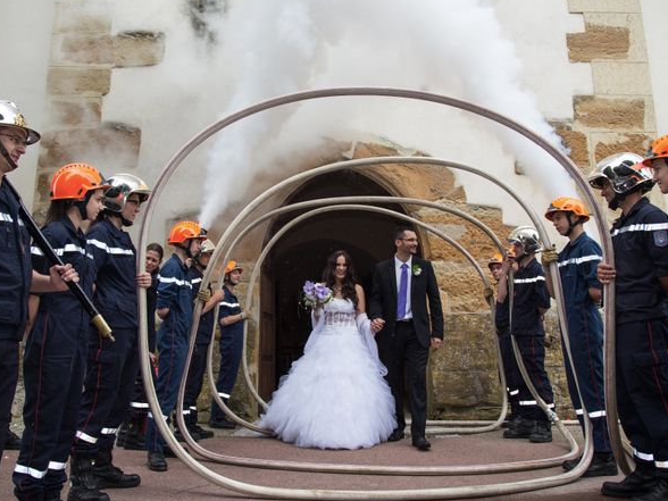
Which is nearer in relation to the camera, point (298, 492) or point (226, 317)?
point (298, 492)

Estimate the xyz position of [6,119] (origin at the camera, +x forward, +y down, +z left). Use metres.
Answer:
(2.35, -0.54, 1.36)

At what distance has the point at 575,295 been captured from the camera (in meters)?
3.76

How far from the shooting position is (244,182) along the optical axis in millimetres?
6515

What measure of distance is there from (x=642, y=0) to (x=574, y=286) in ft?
17.5

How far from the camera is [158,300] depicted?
180 inches

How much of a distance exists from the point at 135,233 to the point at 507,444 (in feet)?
15.2

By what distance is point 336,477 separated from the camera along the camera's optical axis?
3.75 metres

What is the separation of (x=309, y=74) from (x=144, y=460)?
4151 millimetres

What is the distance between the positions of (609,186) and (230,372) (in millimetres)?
4290

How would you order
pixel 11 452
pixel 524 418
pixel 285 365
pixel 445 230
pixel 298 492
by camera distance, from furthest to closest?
pixel 285 365 > pixel 445 230 > pixel 524 418 > pixel 11 452 > pixel 298 492

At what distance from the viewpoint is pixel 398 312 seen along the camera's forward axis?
516 cm

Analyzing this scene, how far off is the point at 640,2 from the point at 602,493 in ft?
21.2

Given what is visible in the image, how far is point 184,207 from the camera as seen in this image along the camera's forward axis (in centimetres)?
664

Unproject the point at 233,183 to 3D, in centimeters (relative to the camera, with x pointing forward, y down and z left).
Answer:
(589, -70, 104)

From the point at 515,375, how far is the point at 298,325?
5430mm

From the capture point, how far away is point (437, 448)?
479cm

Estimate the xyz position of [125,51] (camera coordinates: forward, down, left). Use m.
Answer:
(7.01, -2.45, 2.57)

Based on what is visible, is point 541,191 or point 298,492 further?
point 541,191

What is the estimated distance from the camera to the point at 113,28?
277 inches

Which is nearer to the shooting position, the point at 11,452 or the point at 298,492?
the point at 298,492

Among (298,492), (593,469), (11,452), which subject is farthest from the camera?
(11,452)

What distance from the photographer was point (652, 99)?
6.96 m
